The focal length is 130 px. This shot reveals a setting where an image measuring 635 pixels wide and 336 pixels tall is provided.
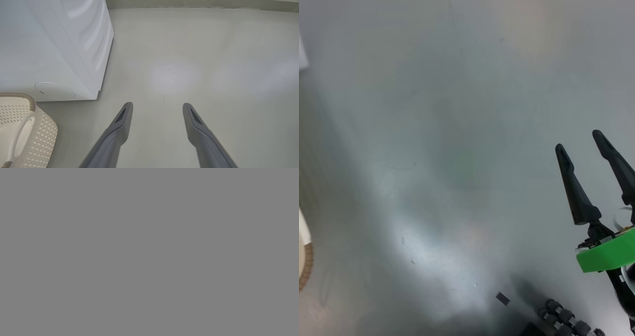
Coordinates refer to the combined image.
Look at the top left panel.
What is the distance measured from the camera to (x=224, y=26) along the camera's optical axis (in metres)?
0.652

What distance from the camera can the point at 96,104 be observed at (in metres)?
0.421

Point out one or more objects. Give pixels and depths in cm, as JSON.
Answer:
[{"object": "washing machine", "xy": [53, 44], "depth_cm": 24.5}]

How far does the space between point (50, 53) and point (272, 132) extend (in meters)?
0.587

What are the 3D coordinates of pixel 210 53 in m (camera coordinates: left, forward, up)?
(-0.260, 0.532, 0.129)

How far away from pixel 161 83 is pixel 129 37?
0.320m

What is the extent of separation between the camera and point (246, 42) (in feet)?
1.855

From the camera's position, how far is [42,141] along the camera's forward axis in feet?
0.982

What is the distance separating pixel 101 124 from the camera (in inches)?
14.88

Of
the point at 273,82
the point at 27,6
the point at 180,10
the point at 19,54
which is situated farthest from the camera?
the point at 180,10

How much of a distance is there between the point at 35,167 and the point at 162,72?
1.456 ft

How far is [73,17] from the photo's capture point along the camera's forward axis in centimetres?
29.7

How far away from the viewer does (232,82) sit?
0.439 meters

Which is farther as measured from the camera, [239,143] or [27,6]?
[239,143]

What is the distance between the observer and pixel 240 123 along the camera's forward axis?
0.349 m

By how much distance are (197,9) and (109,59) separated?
635mm

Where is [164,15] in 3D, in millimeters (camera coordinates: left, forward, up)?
(-91, 739, 405)

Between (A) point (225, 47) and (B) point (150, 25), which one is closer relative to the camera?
(A) point (225, 47)
